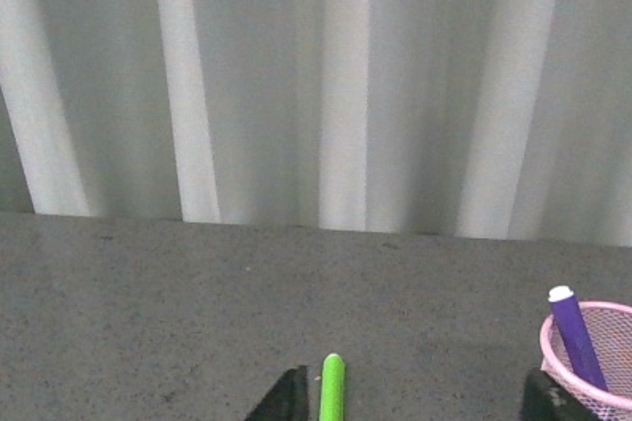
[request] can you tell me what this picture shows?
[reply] a speckled gray surface with a bright green stick-like object near the gripper fingers, a pink mesh basket holding a purple marker-like item with a white end on the right, and a pale curtain behind.
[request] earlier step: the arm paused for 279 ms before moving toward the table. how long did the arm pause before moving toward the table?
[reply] 279 ms
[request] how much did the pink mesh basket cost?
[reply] i can't tell its price from a photo.
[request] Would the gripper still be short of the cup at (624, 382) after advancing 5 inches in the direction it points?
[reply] yes
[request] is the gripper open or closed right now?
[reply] it's open, with a wide gap between the two dark fingers.
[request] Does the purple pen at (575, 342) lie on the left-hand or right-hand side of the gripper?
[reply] right
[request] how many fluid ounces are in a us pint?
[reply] 16 fluid ounces
